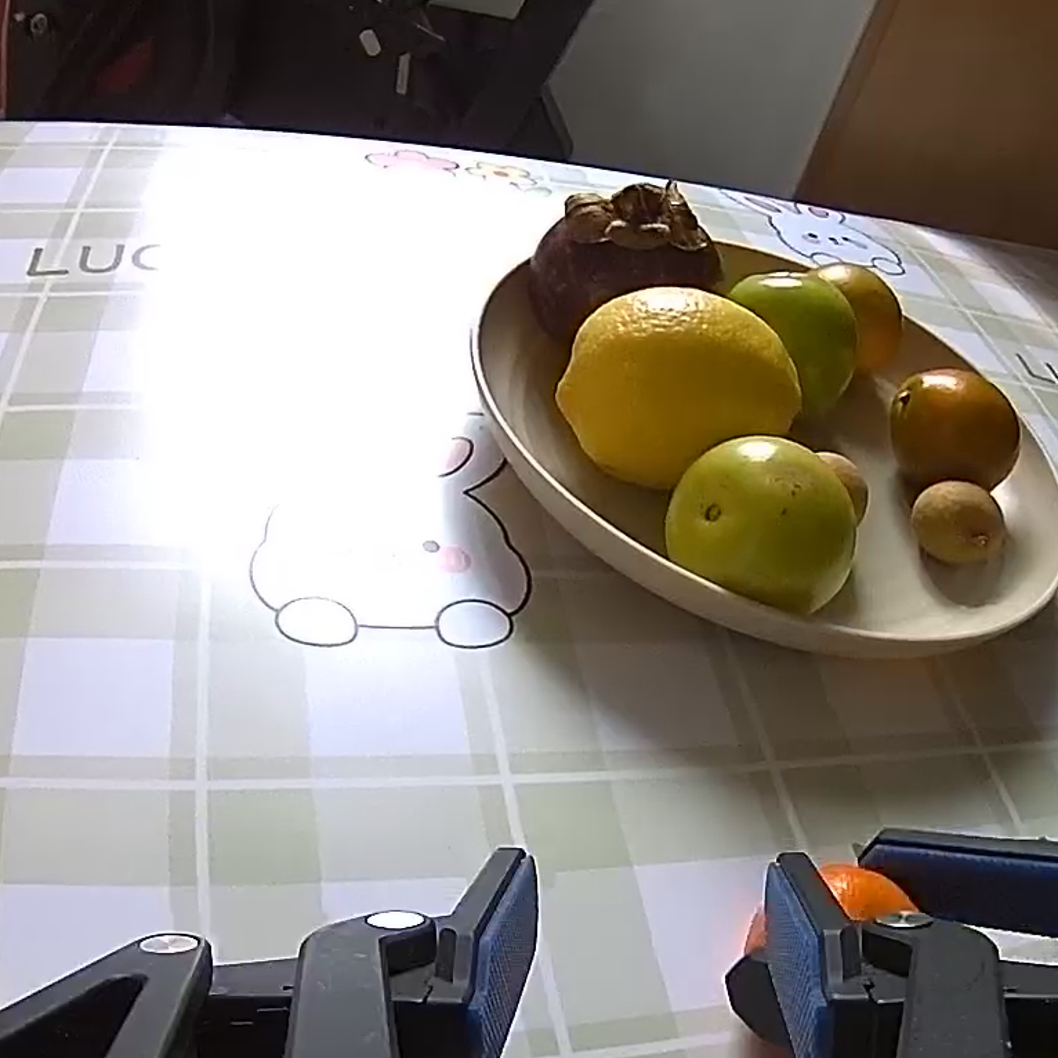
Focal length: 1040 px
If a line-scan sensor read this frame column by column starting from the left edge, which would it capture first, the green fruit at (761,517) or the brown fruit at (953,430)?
the green fruit
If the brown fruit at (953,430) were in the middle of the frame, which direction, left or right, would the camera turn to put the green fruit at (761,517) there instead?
left
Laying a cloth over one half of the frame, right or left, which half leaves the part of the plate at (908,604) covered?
right
